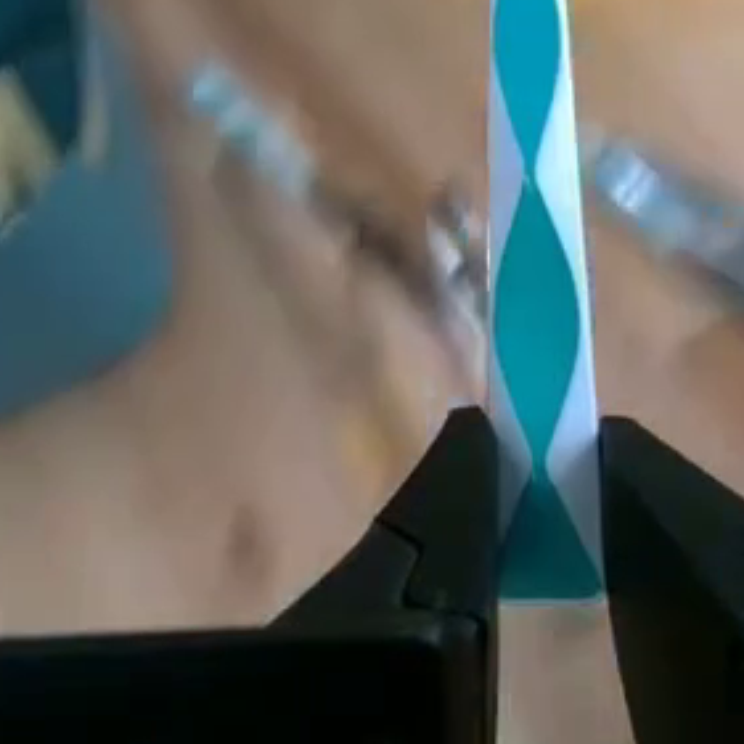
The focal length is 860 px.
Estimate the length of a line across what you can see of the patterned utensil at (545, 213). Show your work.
Actual size ≈ 1.1 cm
Edge pixels: (492, 216), (581, 212)
Size in the image = sqrt((581 - 492)^2 + (216 - 212)^2) = 89 px
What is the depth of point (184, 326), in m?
0.429
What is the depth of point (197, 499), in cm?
38.4
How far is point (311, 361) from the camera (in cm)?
40.4
